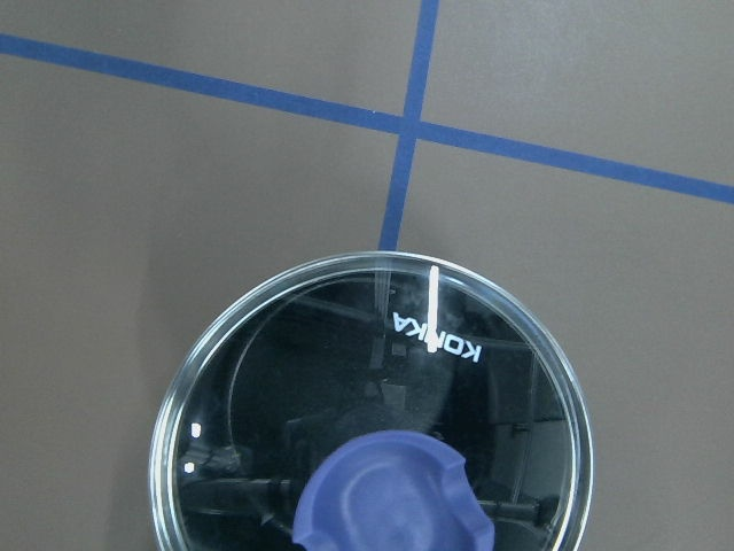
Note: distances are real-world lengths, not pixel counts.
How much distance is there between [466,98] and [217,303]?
179mm

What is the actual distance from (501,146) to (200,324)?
19.5cm

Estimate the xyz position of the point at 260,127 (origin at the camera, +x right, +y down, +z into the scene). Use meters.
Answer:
(-0.058, -0.082, 0.291)

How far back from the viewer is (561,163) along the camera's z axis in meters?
0.30

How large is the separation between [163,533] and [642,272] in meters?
0.28

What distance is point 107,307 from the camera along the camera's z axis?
0.942ft

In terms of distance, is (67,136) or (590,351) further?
(590,351)

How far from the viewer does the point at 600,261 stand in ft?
1.01

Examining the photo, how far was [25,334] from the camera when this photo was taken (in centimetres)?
28.4

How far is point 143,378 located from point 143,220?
0.280 ft

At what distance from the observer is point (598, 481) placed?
12.31 inches

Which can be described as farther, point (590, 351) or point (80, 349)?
point (590, 351)

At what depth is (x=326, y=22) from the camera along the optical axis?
29.1 centimetres

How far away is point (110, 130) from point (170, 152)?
33 millimetres

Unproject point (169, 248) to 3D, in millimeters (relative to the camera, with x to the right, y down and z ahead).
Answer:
(-107, -16, 289)

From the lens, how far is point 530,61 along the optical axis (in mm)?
301

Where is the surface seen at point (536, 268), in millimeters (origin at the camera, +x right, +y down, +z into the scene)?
(97, -6, 305)

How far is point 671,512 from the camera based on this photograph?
1.040 feet

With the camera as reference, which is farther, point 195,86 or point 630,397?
point 630,397

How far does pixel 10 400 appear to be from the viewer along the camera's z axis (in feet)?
0.93
